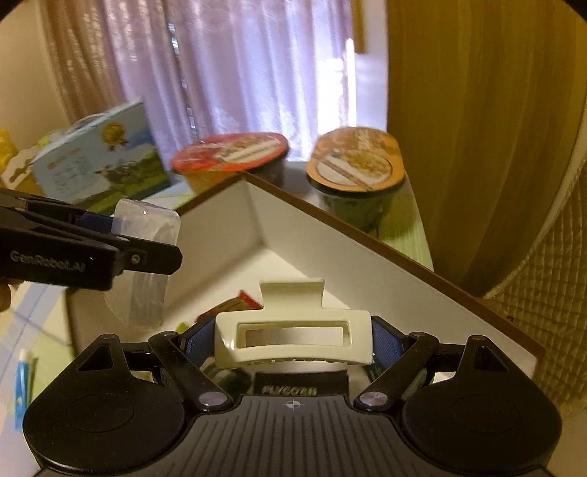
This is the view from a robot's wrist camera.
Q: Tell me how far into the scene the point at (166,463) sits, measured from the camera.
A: Approx. 34 mm
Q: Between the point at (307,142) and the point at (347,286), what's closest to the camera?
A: The point at (347,286)
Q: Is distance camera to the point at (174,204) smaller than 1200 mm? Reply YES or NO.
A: YES
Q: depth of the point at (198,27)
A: Approx. 878 mm
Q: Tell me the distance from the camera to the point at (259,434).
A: Approx. 45 mm
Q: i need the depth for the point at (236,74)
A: Approx. 1057 mm
